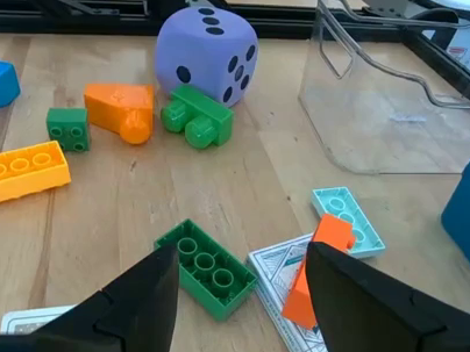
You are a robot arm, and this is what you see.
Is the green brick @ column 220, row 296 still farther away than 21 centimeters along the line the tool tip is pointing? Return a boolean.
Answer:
false
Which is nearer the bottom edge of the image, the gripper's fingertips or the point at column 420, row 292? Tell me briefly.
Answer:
The point at column 420, row 292 is nearer the bottom of the image than the gripper's fingertips.
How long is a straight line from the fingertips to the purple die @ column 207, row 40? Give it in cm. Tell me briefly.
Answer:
Roughly 27.4 centimeters.
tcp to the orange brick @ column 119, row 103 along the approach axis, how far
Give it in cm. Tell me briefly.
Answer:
Looks like 24.2 centimeters.
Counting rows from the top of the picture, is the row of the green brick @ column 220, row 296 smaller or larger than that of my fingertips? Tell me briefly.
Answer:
The row number is larger for the green brick @ column 220, row 296.
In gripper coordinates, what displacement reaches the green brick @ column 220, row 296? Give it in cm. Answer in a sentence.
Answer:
Go 0.2 centimeters to the left, 8.6 centimeters down and 9.9 centimeters forward.
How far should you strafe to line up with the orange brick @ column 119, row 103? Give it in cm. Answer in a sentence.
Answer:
That's 8.8 centimeters to the left.
